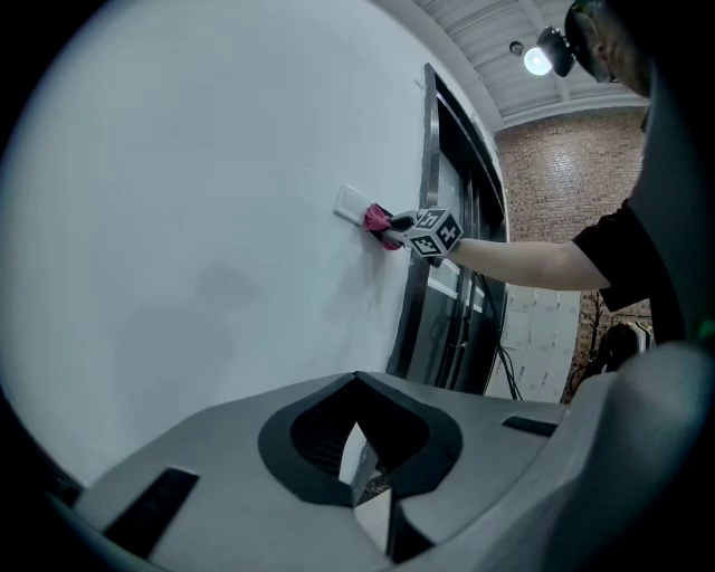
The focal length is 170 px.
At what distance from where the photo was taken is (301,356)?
1.125ft

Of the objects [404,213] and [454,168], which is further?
[454,168]

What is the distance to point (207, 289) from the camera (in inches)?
9.42

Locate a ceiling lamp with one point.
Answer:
[539,60]

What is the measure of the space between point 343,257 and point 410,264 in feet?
0.837

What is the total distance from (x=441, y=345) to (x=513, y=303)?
1276 millimetres

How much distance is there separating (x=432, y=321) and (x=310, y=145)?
41.87 inches

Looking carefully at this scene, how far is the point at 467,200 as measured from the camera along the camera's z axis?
1.270m

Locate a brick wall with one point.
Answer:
[558, 156]

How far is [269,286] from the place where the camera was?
30.6cm

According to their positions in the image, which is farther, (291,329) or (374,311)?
(374,311)

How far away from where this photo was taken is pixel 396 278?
0.509 metres

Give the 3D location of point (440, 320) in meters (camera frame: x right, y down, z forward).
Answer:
(0.571, 0.260, 1.057)

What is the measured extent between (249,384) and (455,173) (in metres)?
1.885

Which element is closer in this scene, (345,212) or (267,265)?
(267,265)

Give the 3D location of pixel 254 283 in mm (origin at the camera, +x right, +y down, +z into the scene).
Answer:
(-191, 3, 288)

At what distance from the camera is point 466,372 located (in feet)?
4.700

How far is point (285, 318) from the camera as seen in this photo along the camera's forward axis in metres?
0.324

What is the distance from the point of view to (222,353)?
0.253 metres
